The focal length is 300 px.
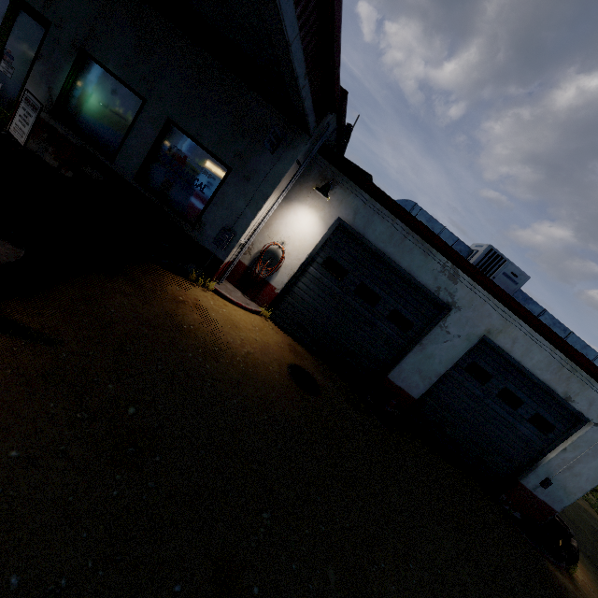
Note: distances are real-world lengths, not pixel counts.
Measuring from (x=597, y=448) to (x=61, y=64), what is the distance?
1552cm

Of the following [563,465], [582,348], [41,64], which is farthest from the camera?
[582,348]

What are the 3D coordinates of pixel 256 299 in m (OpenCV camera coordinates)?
(-1.12, 0.01, 7.90)

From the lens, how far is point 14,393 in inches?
105

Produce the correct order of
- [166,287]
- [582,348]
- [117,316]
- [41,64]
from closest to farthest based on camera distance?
[117,316], [166,287], [41,64], [582,348]

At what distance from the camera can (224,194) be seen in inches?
258

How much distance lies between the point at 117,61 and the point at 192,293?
5.12 metres

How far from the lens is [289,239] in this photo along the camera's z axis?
7.48 m

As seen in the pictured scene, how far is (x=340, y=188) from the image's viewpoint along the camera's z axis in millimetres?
7086

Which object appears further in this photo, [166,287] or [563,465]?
[563,465]

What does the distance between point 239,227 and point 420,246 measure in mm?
4271

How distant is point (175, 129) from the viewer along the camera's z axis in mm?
6457

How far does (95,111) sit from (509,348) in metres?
11.1

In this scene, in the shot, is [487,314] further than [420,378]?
No

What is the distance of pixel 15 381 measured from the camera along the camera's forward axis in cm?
275

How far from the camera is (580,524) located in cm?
1412

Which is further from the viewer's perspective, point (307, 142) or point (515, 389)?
point (515, 389)

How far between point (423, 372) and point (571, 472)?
4.69 m

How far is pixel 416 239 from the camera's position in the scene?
709 cm

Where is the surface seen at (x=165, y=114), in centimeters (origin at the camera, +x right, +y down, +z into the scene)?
(-284, -393, 637)

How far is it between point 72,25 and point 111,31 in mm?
884

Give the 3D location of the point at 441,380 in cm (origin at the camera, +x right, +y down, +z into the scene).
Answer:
(377, 216, 791)

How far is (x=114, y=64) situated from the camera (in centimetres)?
629
